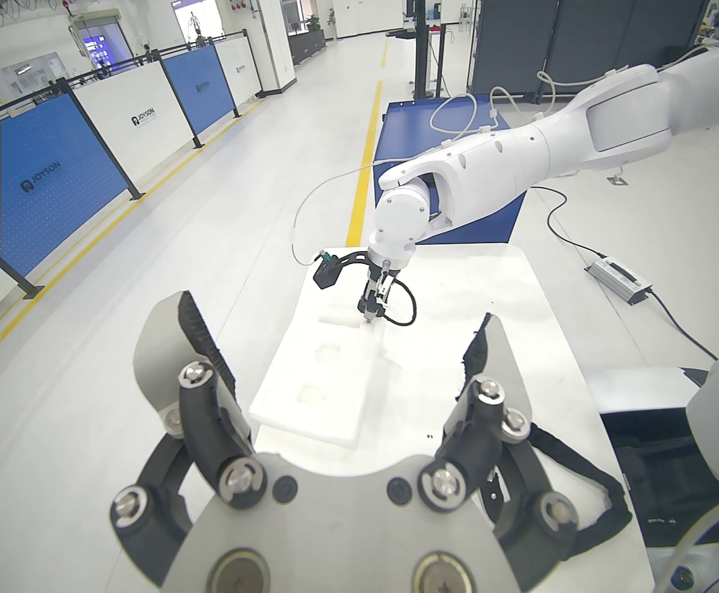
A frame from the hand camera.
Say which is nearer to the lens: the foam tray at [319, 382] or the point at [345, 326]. Closer: the foam tray at [319, 382]
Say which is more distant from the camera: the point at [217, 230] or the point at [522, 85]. The point at [522, 85] is the more distant one.
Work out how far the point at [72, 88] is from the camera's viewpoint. I'd say 210 cm.
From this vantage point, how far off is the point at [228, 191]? Close to 265 cm.
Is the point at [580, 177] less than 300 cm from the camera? yes
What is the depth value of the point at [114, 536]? 88 cm, roughly.
